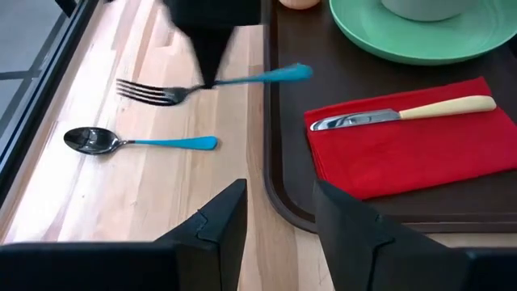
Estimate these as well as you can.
Q: If the camera wanted to lean toward the tray at 467,206, which way would it lean, right or left? Answer in JSON.
A: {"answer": "right"}
Q: In a sideways sweep starting at the far left edge of the camera view, does the gripper line up with the blue handle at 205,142 before or after its current spot? Answer in JSON.
A: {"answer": "before"}
Q: Coming at the blue handle from the side opposite the gripper: is that from the right or left in the image? Answer in JSON.
A: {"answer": "left"}
Q: Which half of the photo would you search to find the part of the tray at 467,206, right or left? Answer in JSON.
A: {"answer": "right"}
